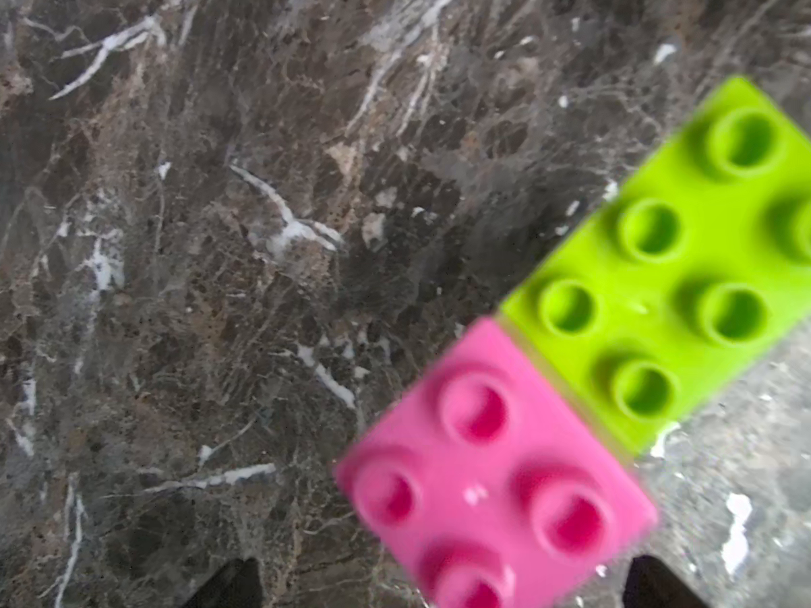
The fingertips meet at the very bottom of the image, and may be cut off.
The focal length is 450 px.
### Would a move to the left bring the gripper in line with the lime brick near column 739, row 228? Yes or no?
no

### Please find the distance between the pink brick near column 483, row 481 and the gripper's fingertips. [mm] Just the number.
50

